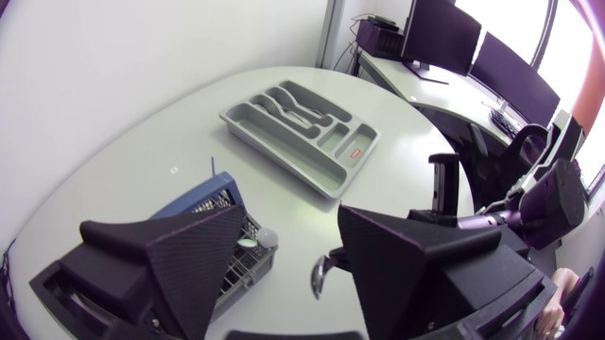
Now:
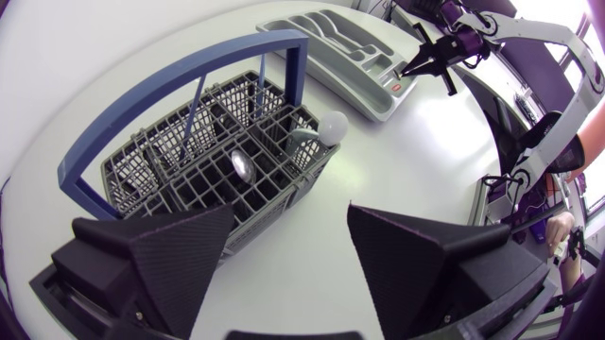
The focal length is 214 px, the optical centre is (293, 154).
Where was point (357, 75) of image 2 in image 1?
[313, 152]
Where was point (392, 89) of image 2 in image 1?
[351, 156]
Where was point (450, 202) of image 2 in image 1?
hidden
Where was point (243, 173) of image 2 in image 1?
hidden
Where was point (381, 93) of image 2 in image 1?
[336, 168]
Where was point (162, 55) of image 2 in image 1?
[140, 142]
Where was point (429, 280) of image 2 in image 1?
on the gripper
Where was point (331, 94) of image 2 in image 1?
[289, 176]
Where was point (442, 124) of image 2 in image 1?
[404, 180]
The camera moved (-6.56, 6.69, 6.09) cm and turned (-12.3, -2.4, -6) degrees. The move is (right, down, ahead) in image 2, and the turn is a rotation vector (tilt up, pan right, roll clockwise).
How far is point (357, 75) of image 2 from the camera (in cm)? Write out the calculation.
Same point in image 1: (313, 152)
Lens distortion: too large to triangulate
Depth by eye ≈ 42.5 cm
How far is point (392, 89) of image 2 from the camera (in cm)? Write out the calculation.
Same point in image 1: (351, 156)
Lens distortion: too large to triangulate
Depth by eye ≈ 46.5 cm
